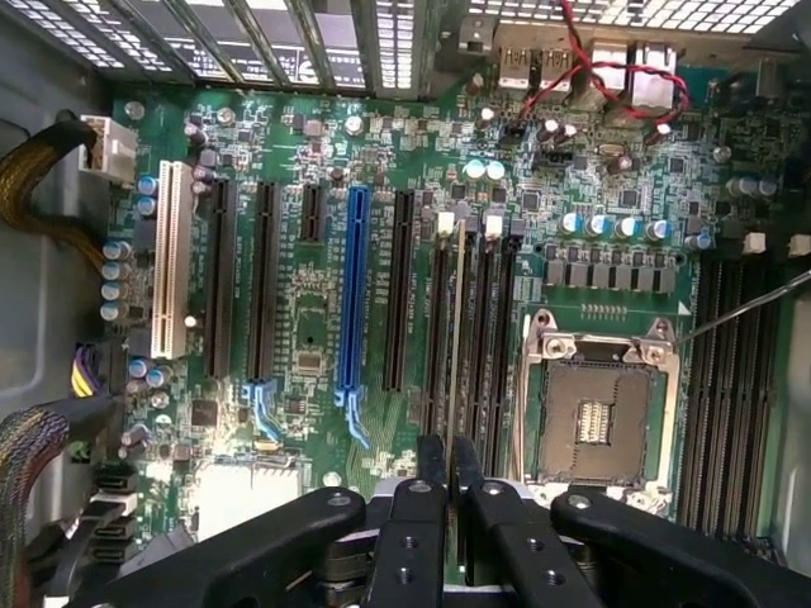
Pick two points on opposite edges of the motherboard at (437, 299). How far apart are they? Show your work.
Physical span ≈ 26.9 cm
Edges: (103, 316), (697, 287)
Span in the image = √((697 − 103)² + (316 − 287)²) = 595 px
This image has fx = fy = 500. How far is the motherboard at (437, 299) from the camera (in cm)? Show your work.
Distance from the camera = focal length × physical span ÷ span in the image = 500 × 26.9 ÷ 595 = 22.6 cm
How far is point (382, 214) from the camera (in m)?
0.226
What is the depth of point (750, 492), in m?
0.234
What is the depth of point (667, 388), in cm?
23.1
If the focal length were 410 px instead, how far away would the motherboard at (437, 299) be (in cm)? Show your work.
Distance from the camera = focal length × physical span ÷ span in the image = 410 × 26.9 ÷ 595 = 18.5 cm
